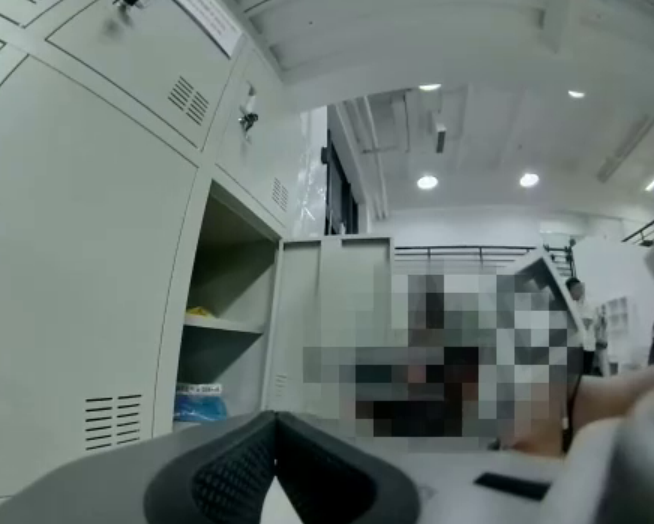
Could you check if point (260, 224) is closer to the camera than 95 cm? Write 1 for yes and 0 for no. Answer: 1
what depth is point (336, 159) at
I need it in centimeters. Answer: It's roughly 487.1 cm from the lens.
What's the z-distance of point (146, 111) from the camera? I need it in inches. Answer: 8.2 in or so.
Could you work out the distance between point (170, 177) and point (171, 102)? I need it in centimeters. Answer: The distance is about 12.0 cm.
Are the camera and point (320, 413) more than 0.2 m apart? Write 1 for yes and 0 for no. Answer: 1
